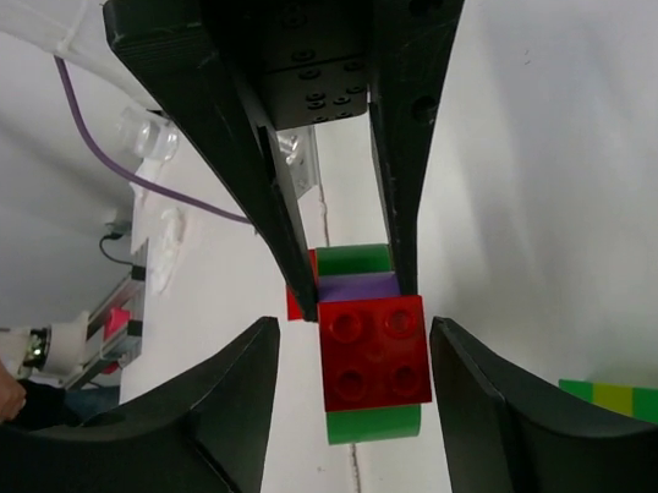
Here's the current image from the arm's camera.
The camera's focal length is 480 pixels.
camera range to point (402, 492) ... 14 inches
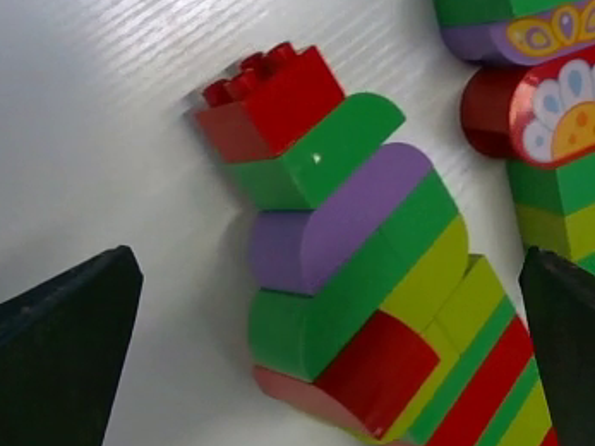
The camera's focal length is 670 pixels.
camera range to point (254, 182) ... 8 inches
